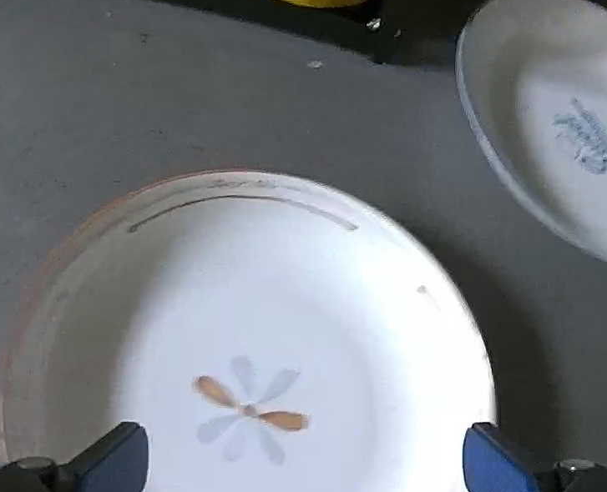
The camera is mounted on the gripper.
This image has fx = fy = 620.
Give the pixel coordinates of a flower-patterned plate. [248, 346]
